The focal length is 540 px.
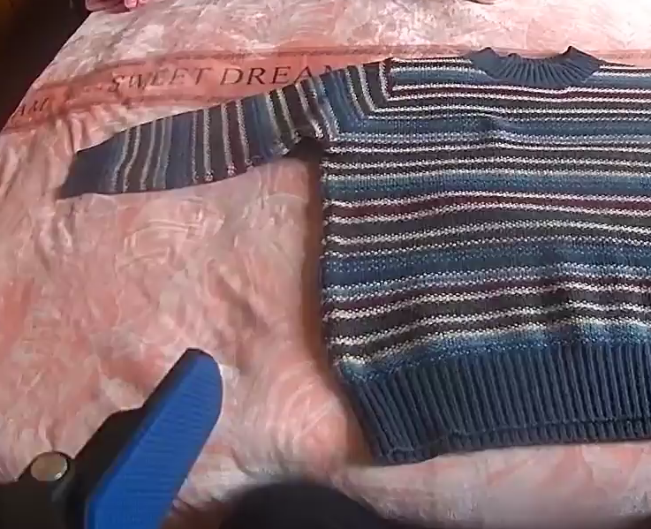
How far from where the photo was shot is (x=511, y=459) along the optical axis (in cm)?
39.2

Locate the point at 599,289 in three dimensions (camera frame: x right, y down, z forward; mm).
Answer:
(256, 28, 466)

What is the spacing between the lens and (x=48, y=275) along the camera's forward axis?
0.653 meters

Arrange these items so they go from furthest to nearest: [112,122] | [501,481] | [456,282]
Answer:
[112,122]
[456,282]
[501,481]

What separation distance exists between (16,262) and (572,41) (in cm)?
89.4

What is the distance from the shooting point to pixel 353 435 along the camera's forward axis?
0.430m

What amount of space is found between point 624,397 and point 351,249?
29.6 centimetres

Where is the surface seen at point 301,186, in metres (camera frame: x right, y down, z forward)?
(-0.028, -0.089, 0.625)

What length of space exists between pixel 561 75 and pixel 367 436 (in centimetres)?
54.3

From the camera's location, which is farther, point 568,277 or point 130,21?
point 130,21

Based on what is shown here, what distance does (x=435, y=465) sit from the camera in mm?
404

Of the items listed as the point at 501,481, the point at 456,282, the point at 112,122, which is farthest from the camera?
the point at 112,122

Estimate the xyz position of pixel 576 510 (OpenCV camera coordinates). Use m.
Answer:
(0.188, 0.204, 0.371)

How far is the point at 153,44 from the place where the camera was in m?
0.914

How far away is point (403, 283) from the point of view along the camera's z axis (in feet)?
1.676

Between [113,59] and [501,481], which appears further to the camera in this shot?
[113,59]

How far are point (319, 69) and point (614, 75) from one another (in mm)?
429

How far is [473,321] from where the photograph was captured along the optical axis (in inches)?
18.55

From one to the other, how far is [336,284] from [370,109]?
0.273 m

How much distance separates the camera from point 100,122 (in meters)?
0.802

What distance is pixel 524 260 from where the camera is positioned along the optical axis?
1.637 feet

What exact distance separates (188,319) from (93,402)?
0.487 ft

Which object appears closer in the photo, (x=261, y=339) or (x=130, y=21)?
(x=261, y=339)
